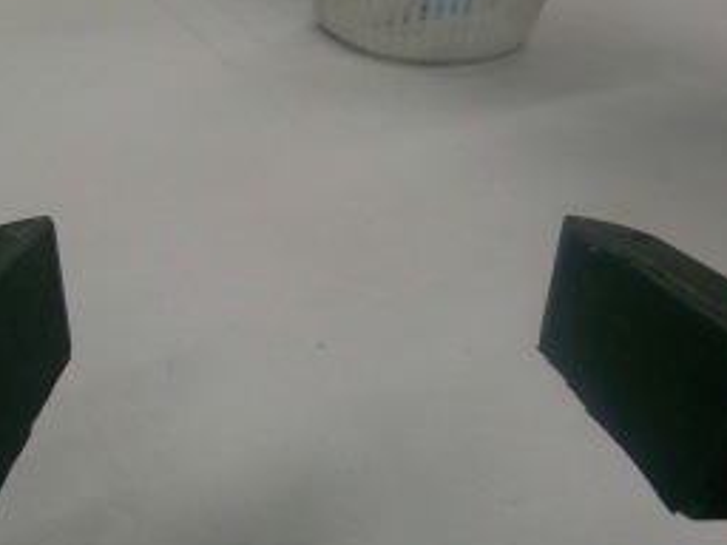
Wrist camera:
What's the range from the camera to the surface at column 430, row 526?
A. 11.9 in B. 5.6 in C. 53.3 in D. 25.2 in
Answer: B.
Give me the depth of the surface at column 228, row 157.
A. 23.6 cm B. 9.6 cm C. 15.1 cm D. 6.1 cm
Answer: A.
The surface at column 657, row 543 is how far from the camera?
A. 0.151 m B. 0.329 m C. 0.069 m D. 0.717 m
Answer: A.
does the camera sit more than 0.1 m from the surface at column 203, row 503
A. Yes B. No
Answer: A.
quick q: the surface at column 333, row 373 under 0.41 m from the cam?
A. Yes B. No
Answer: A.
